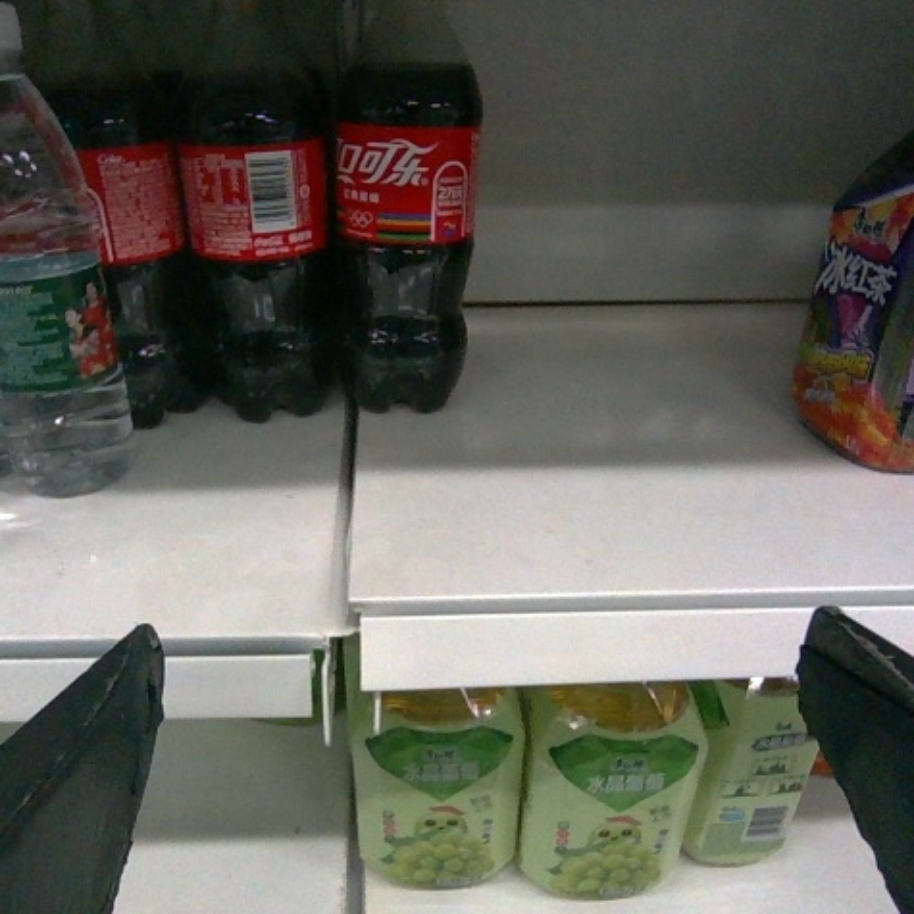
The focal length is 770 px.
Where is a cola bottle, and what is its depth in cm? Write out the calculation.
Position in the image: (410, 95)
Edges: (337, 201), (474, 201)
Apparent size = 474 − 337 = 137 px
Physical size ≈ 7.3 cm
Depth = focal length × physical size / apparent size = 770 × 7.3 / 137 = 41.0 cm
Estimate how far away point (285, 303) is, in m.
0.43
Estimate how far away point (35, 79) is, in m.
0.36
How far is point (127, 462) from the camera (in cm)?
41.6
